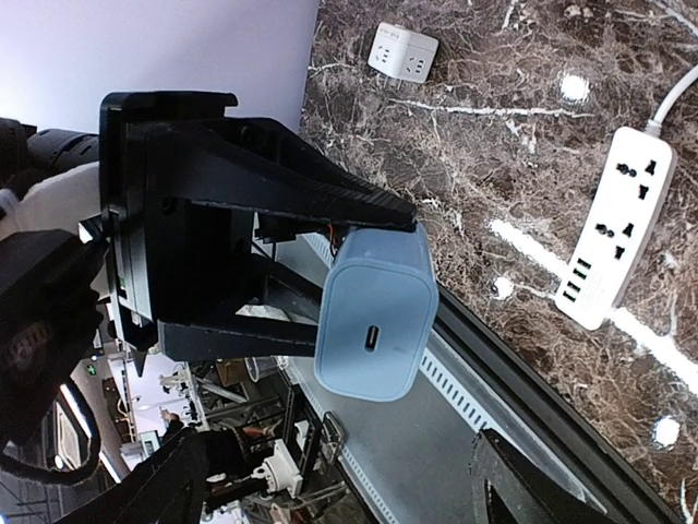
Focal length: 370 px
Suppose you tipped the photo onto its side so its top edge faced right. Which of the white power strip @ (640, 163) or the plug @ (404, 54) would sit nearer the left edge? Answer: the white power strip
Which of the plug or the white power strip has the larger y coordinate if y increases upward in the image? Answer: the plug
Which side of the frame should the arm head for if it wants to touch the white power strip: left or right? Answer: right
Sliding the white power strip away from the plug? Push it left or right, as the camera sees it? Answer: right
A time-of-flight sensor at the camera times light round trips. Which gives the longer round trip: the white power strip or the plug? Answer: the plug
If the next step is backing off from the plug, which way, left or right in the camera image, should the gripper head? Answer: left
